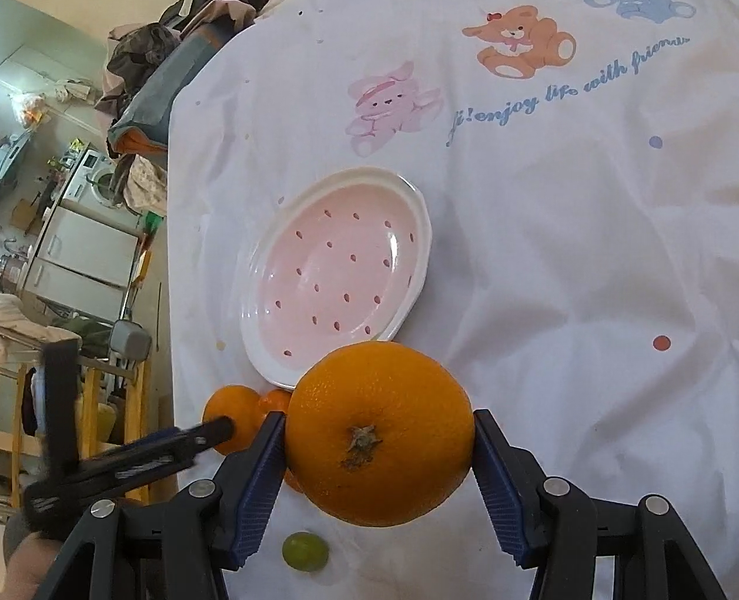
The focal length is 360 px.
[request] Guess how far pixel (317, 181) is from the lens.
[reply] 13.2 in.
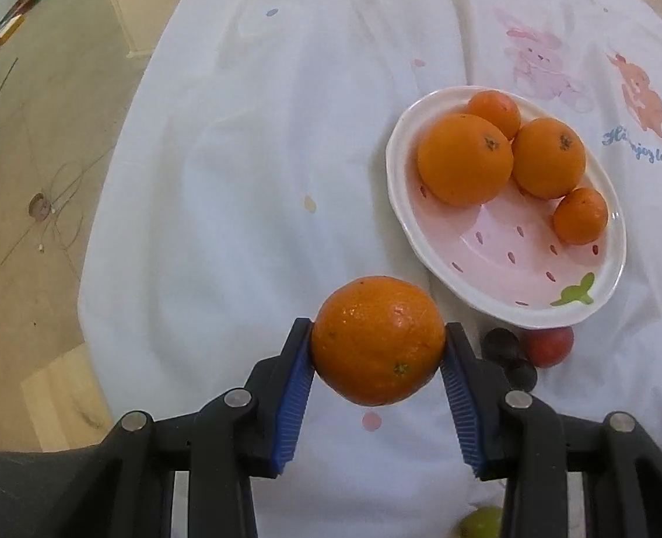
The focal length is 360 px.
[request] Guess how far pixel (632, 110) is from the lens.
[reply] 10.9 in.
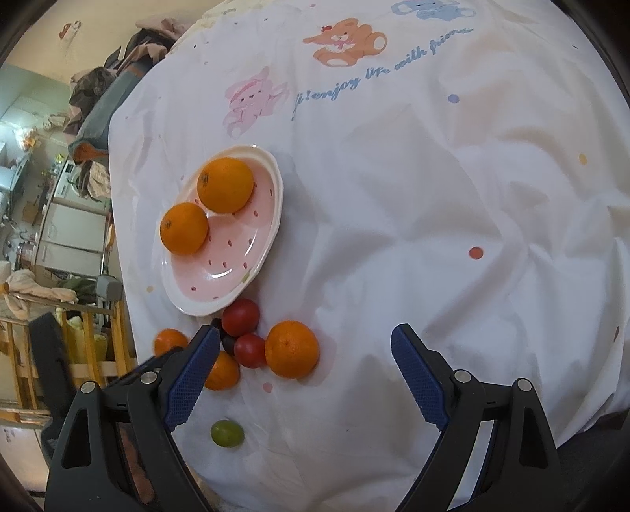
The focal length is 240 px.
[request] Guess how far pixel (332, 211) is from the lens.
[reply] 7.5 in.
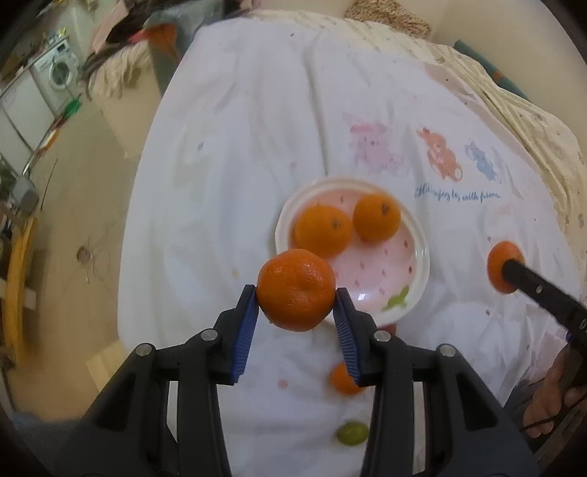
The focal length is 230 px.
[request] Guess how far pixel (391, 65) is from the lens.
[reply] 21.1 in.
